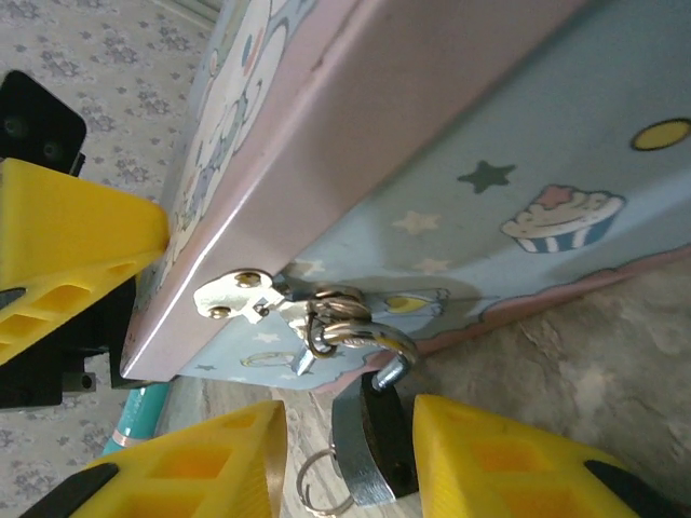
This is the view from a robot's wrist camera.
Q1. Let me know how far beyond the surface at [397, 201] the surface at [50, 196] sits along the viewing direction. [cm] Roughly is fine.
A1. about 3 centimetres

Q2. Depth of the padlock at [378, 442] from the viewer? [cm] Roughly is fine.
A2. about 10 centimetres

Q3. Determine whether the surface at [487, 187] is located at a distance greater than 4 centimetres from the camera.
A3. yes

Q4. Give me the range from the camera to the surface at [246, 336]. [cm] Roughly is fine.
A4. about 11 centimetres

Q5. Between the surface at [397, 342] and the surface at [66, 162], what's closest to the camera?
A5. the surface at [397, 342]

